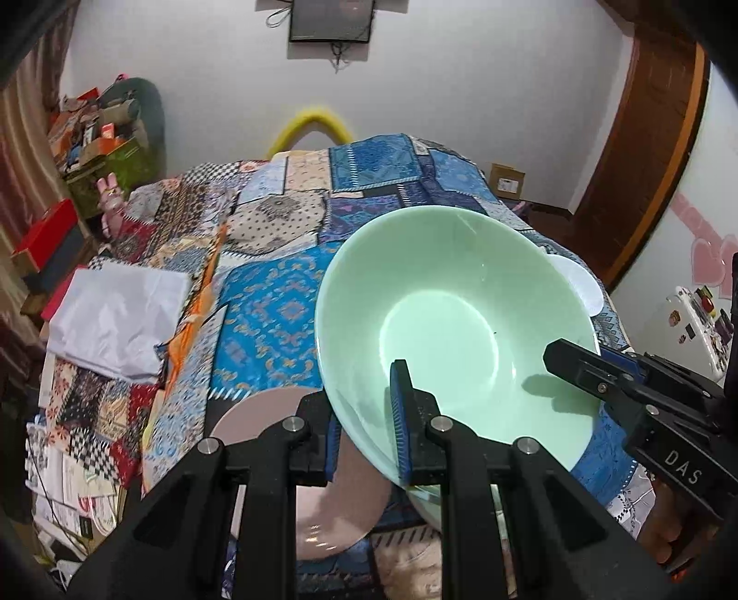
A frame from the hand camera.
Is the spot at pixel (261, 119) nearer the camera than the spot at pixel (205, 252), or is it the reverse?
The spot at pixel (205, 252).
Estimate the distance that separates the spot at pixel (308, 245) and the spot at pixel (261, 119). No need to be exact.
1246 millimeters.
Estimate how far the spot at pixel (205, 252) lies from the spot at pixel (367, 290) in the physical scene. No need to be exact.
652 millimeters.
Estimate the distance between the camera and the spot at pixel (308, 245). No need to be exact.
502 millimeters.
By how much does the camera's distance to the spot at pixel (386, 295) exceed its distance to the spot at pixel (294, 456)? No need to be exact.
75 millimeters.
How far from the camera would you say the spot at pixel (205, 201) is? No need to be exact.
803 millimeters.
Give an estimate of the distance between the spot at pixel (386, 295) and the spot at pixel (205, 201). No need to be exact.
927 millimeters.
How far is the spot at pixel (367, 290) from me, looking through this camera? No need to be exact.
134 millimeters.
